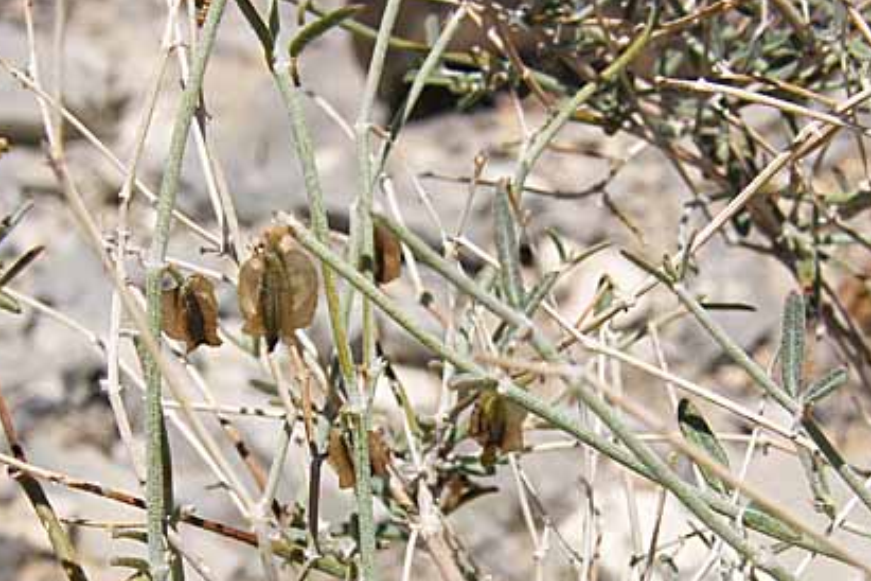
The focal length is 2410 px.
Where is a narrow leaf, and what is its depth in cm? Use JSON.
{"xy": [507, 247], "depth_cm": 31.4}
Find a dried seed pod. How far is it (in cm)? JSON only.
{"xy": [278, 289], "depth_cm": 30.2}
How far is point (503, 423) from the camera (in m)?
0.319
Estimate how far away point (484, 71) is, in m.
0.395
